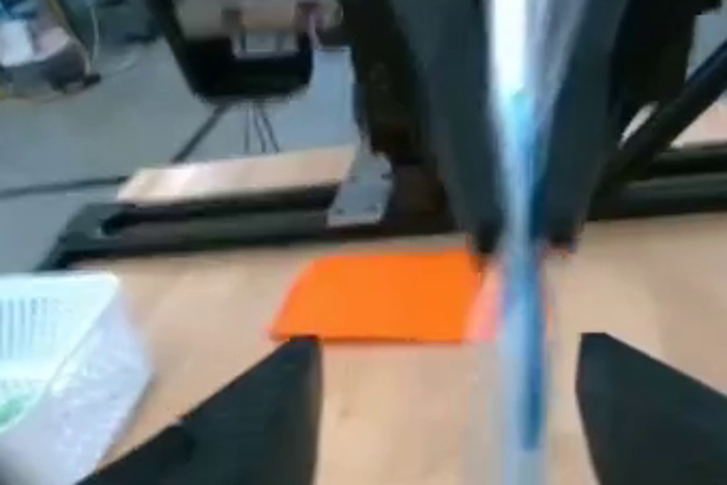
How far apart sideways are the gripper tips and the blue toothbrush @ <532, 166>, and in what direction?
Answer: Right: 1.3 centimetres
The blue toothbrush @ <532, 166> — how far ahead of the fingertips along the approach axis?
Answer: 0.7 centimetres
